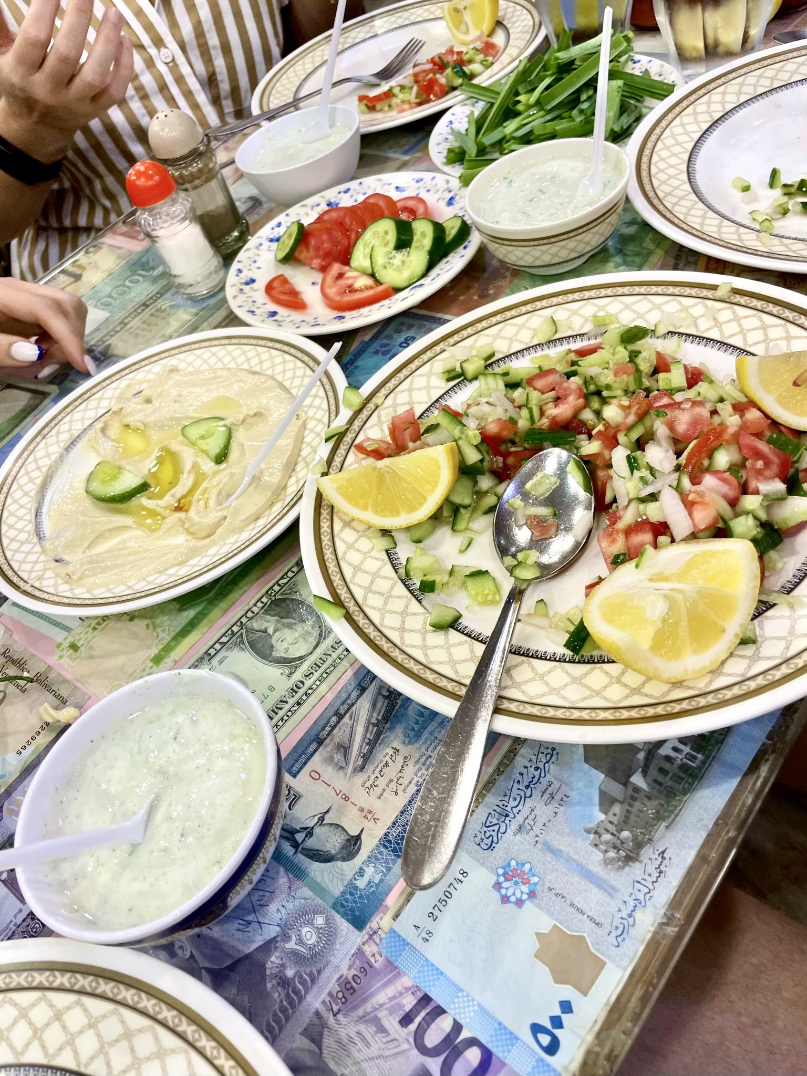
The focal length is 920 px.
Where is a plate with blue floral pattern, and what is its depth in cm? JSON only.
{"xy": [311, 280], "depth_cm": 63.1}
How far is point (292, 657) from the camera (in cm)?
45.0
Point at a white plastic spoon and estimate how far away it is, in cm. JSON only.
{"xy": [598, 115], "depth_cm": 51.9}
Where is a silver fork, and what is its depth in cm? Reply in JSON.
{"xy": [373, 79], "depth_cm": 79.1}
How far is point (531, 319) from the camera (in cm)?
50.4
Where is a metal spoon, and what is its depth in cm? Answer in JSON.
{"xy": [485, 678], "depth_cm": 37.2}
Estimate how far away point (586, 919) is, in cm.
34.0
